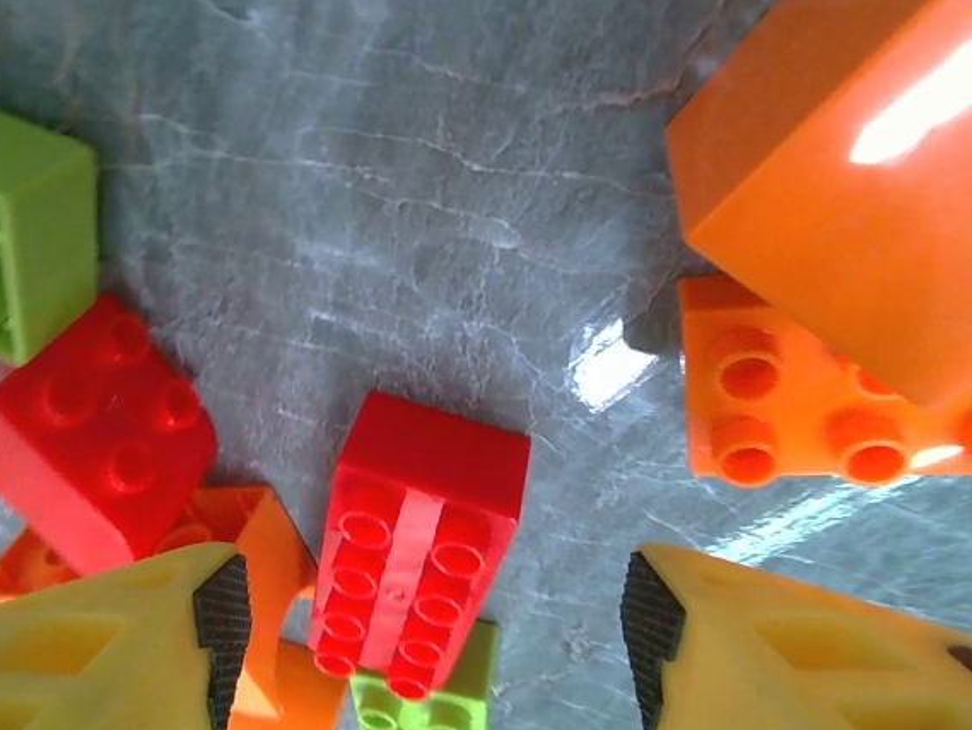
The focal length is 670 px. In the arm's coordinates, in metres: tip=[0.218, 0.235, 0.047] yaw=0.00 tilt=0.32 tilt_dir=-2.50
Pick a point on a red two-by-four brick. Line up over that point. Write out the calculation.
Red two-by-four brick: pixel (415, 549)
Spot straight below the gripper: (468, 458)
Error right in the image ≈ -0.007 m
Error up in the image ≈ -0.016 m
Image right, in the arm's axes = (cos(yaw), sin(yaw)) = (cos(0.00), sin(0.00)) = (1.000, 0.000)
Image up, in the arm's axes = (-sin(yaw), cos(yaw)) = (0.000, 1.000)
Move = error right * image right + error up * image up = -0.007 * (1.000, 0.000) + (-0.016) * (0.000, 1.000) = (-0.007, -0.016) m
Target = tip + move = (0.218, 0.235) + (-0.007, -0.016) = (0.211, 0.219) m
Distance to move = sqrt((-0.007)^2 + (-0.016)^2) = 0.017 m
Lined up before moving (within 0.02 m)? 0.017 < 0.02, so yes
